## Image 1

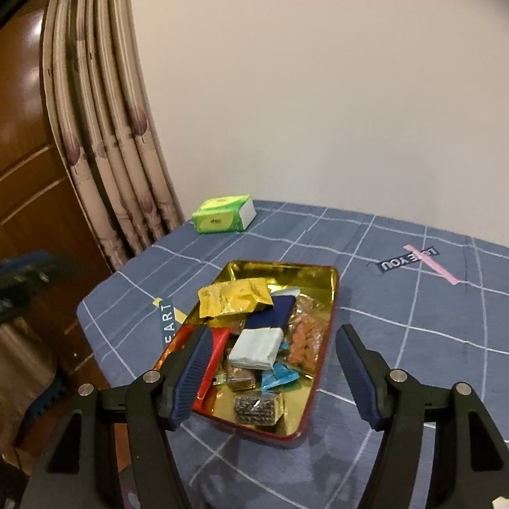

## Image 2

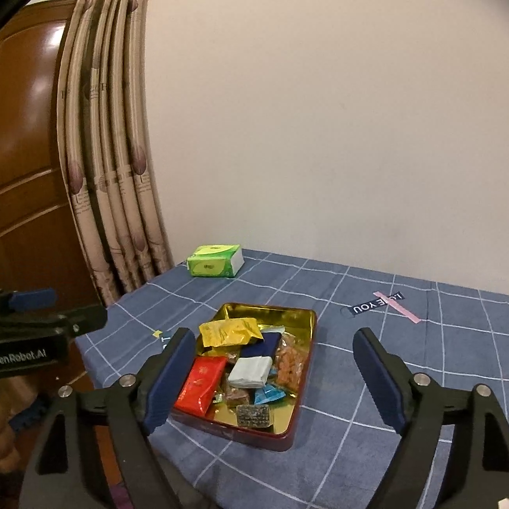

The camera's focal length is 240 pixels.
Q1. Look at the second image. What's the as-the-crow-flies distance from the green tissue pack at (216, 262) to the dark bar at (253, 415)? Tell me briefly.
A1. Around 451 mm.

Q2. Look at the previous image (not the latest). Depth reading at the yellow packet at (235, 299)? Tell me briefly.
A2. 289 mm from the camera.

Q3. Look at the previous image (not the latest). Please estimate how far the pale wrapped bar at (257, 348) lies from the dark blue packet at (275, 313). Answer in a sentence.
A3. It's about 53 mm.

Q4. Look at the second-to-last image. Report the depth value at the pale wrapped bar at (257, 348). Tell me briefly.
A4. Maybe 247 mm.

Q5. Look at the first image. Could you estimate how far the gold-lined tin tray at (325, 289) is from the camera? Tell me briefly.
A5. 356 mm from the camera.

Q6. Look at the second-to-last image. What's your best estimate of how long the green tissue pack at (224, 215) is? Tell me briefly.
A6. Maybe 164 mm.

